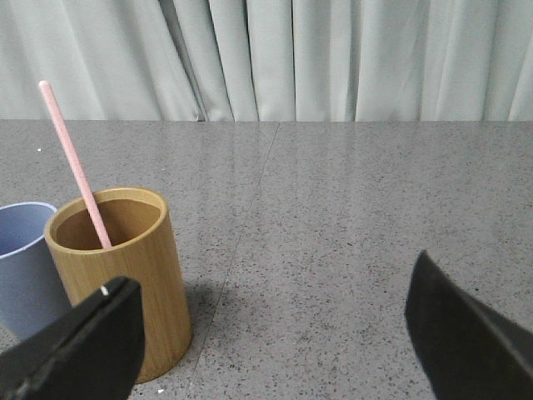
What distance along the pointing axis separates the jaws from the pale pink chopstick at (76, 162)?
About 19.5cm.
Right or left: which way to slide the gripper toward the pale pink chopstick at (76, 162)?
Left.
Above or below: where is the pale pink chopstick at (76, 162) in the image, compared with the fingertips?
Above.
